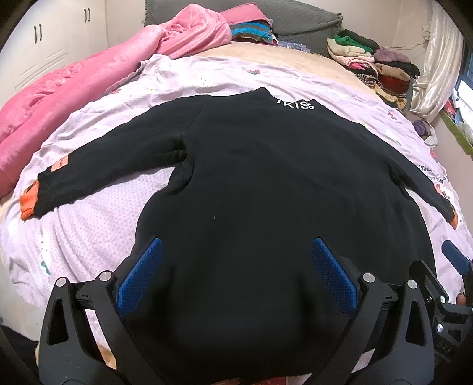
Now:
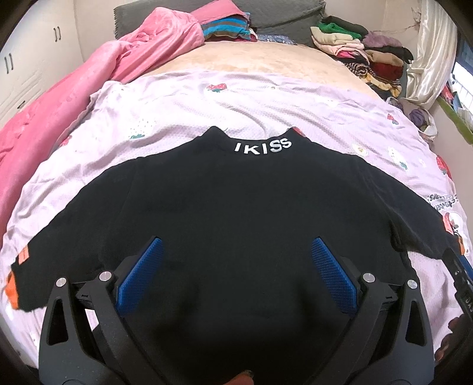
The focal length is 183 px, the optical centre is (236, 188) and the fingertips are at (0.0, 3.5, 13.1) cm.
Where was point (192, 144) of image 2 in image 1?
[248, 94]
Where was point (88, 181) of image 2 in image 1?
[157, 106]
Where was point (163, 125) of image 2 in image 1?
[221, 82]
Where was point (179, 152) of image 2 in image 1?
[238, 97]
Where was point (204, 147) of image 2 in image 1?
[256, 96]
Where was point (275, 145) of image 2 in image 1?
[303, 104]
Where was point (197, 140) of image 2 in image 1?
[251, 92]
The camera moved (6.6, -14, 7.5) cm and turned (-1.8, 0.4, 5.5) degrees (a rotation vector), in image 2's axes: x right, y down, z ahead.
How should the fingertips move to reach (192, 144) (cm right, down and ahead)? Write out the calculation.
Same point in image 1: (248, 94)
Lens distortion: too large to triangulate
Estimated depth ≈ 25.7 cm
Right of the camera ≈ -6.4 cm
Down from the camera ≈ -6.5 cm
Offset = (right, down, depth) − fingertips = (-6.4, -6.5, 25.7) − (0.0, 3.5, 13.1) = (-6.4, -10.0, 12.6) cm
Between the fingers? no
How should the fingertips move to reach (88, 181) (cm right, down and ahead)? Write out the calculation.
Same point in image 1: (157, 106)
Lens distortion: too large to triangulate
Estimated depth ≈ 22.1 cm
Right of the camera ≈ -23.6 cm
Down from the camera ≈ -1.2 cm
Offset = (right, down, depth) − fingertips = (-23.6, -1.2, 22.1) − (0.0, 3.5, 13.1) = (-23.6, -4.7, 9.0) cm
Between the fingers? no
